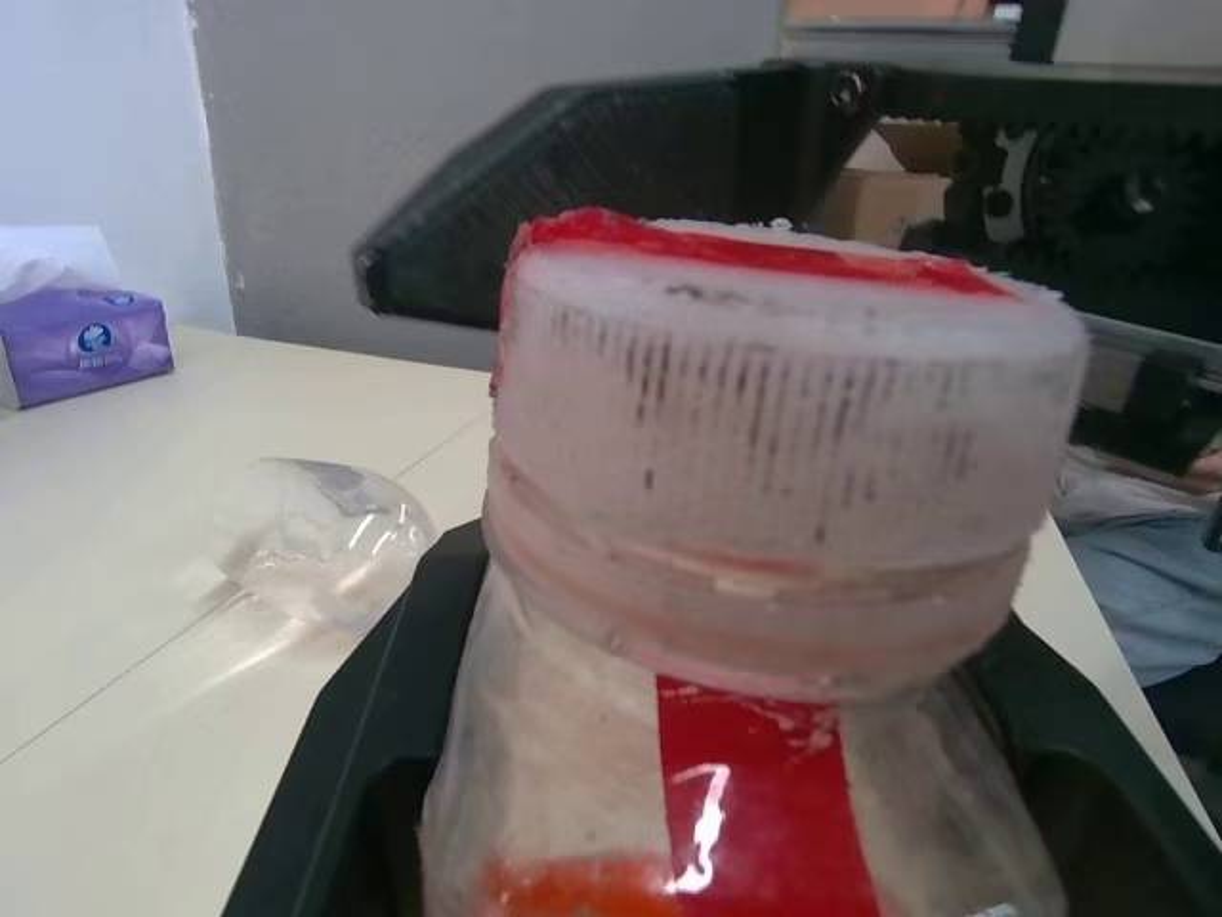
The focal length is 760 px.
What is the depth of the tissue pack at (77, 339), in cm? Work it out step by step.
Physical size ≈ 7.5 cm
Opposite edges: (66, 290), (89, 390)
Size in pixels = √((89 − 66)² + (390 − 290)²) = 103 px
Distance from the camera = focal length × physical size ÷ size in pixels = 760 × 7.5 ÷ 103 = 55.3 cm
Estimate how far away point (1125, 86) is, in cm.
8.8
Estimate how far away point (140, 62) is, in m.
0.643
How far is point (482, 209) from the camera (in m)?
0.073
